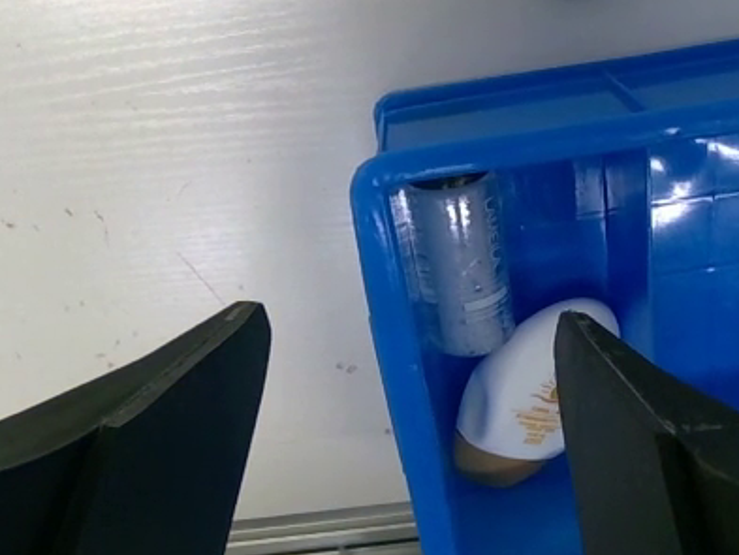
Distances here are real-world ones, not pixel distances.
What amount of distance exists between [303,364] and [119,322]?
8.0 centimetres

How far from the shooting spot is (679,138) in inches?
7.62

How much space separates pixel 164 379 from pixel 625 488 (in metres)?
0.063

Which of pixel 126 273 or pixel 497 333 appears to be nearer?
pixel 497 333

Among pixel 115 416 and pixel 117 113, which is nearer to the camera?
pixel 115 416

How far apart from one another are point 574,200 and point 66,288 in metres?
0.213

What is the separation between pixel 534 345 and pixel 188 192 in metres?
0.149

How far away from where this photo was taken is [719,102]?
191mm

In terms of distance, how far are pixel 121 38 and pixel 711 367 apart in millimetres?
281

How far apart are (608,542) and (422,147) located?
0.124 m

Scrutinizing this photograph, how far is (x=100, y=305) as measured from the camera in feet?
1.061

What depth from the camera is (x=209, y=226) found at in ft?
0.998

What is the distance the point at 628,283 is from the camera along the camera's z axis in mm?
273

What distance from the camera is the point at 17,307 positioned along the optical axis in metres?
0.325

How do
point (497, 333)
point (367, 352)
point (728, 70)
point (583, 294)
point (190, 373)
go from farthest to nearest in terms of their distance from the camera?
1. point (367, 352)
2. point (583, 294)
3. point (497, 333)
4. point (728, 70)
5. point (190, 373)

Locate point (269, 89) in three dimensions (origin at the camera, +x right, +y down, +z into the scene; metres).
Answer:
(-0.037, -0.070, 0.277)

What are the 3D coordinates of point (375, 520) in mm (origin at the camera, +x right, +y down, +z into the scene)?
(3, 121, 378)

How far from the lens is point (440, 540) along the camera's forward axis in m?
0.269

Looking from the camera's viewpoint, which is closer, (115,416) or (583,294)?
(115,416)

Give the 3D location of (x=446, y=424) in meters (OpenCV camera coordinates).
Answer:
(0.033, 0.062, 0.318)

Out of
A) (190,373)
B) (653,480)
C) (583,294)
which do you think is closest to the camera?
(653,480)

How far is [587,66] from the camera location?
0.266m

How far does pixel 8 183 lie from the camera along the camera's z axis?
0.979ft
